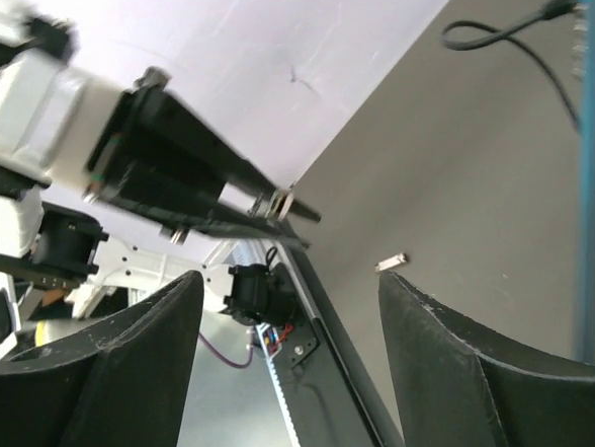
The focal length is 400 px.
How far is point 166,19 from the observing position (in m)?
0.655

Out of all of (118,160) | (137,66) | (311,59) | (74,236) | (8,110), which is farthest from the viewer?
(311,59)

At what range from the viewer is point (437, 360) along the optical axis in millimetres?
86

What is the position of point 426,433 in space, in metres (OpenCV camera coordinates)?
(0.031, 0.050, 0.094)

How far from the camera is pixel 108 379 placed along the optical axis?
7.3cm

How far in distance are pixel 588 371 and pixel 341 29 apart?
0.795 metres

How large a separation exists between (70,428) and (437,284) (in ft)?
1.702

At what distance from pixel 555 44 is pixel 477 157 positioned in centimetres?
18.1

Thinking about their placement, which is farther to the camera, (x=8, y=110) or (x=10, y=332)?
(x=10, y=332)

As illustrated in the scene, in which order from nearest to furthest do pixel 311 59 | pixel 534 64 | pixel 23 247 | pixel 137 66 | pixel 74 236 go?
1. pixel 23 247
2. pixel 74 236
3. pixel 534 64
4. pixel 137 66
5. pixel 311 59

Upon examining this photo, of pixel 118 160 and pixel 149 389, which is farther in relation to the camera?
pixel 118 160

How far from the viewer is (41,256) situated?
47.4 centimetres

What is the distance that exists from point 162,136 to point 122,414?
159 mm

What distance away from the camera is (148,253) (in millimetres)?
555

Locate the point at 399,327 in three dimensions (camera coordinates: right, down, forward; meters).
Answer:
(0.031, 0.031, 0.118)

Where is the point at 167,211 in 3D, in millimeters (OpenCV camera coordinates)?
(-72, -7, 219)

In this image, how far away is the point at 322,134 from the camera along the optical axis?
881 millimetres

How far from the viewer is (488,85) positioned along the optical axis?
583 mm

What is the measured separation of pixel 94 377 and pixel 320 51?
0.790 metres

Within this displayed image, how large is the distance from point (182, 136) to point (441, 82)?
1.853 feet

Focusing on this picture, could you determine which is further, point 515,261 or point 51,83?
point 515,261

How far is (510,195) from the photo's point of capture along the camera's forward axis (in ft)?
1.632

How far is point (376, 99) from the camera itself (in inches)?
29.92
